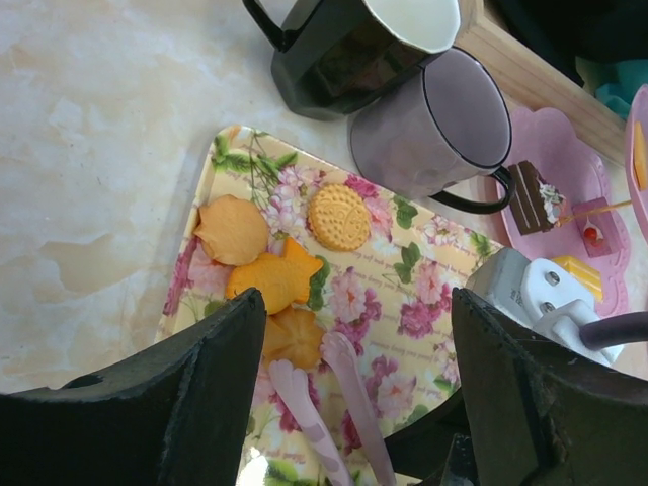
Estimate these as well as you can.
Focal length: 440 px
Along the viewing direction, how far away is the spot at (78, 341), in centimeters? 21.7 cm.
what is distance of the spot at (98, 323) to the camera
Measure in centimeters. 22.3 cm.
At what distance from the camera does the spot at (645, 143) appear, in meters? 0.372 m.
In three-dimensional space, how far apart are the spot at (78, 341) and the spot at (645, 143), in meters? 0.458 m.
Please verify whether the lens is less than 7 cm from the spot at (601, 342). No.
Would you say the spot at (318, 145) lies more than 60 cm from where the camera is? No.
